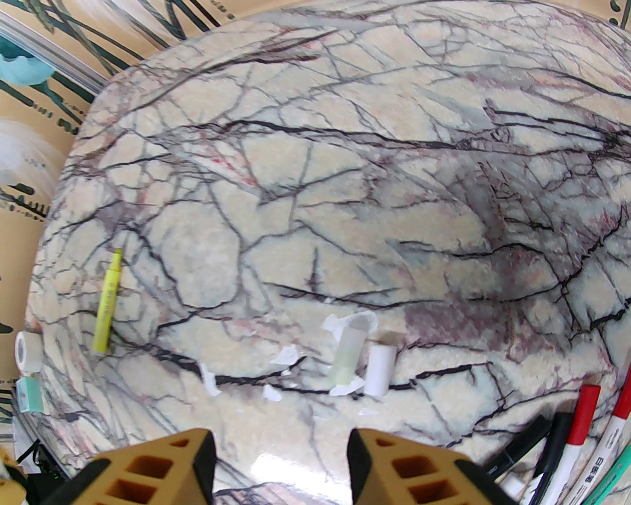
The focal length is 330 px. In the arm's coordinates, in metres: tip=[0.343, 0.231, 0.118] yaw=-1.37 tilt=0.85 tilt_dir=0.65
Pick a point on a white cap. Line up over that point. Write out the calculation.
White cap: at (382, 356)
Going straight down, the gripper lands at: (369, 379)
Error right in the image ≈ 0.008 m
Error up in the image ≈ 0.014 m
Image right, in the arm's axes = (cos(yaw), sin(yaw)) = (cos(-1.37), sin(-1.37)) = (0.199, -0.980)
Image up, in the arm's axes = (-sin(yaw), cos(yaw)) = (0.980, 0.199)
Move = error right * image right + error up * image up = 0.008 * (0.199, -0.980) + 0.014 * (0.980, 0.199) = (0.015, -0.005) m
Goal = tip + move = (0.343, 0.231) + (0.015, -0.005) = (0.358, 0.226) m
Distance to move = sqrt(0.015^2 + (-0.005)^2) = 0.016 m
Lined up already (within 0.02 m)? 0.016 < 0.02, so yes
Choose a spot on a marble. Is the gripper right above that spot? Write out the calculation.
Marble: at (426, 165)
Going straight down, the gripper lands at: (369, 379)
Error right in the image ≈ 0.048 m
Error up in the image ≈ 0.139 m
Image right, in the arm's axes = (cos(yaw), sin(yaw)) = (cos(-1.37), sin(-1.37)) = (0.199, -0.980)
Image up, in the arm's axes = (-sin(yaw), cos(yaw)) = (0.980, 0.199)
Move = error right * image right + error up * image up = 0.048 * (0.199, -0.980) + 0.139 * (0.980, 0.199) = (0.146, -0.019) m
Goal = tip + move = (0.343, 0.231) + (0.146, -0.019) = (0.489, 0.212) m
Distance to move = sqrt(0.146^2 + (-0.019)^2) = 0.147 m
Lined up (within 0.02 m)? 0.147 >= 0.02, so no
